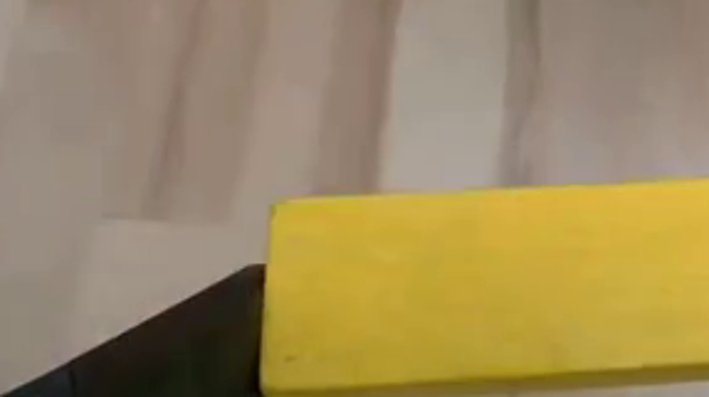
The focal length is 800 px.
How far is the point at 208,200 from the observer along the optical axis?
0.882 feet

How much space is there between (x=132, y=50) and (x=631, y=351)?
0.789 ft

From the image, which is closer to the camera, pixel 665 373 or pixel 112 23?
pixel 665 373

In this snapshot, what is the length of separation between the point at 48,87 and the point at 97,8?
33 millimetres

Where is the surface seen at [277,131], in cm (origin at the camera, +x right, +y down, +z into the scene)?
(-2.4, -2.2, 27.0)

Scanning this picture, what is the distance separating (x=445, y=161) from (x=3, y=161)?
6.00 inches

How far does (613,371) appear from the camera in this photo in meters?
0.091

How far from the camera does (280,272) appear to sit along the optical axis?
0.102 m

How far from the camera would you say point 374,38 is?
0.270m

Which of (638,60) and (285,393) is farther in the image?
(638,60)

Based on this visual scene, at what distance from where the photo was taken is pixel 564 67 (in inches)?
9.83

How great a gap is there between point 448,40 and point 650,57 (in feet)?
0.220

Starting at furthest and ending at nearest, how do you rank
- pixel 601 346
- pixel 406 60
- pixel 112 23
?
pixel 112 23 → pixel 406 60 → pixel 601 346

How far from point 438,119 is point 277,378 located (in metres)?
0.169

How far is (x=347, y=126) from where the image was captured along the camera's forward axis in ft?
0.866

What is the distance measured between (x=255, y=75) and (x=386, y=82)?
0.046m

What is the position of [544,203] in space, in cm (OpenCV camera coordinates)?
(2.4, 0.1, 9.9)

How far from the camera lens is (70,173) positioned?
285mm

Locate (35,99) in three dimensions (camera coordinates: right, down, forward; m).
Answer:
(-0.109, -0.035, 0.297)

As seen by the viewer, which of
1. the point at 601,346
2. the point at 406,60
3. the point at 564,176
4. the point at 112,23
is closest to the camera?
the point at 601,346

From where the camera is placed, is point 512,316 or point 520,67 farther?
point 520,67

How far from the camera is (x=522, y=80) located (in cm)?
25.2

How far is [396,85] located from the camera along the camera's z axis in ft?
0.864
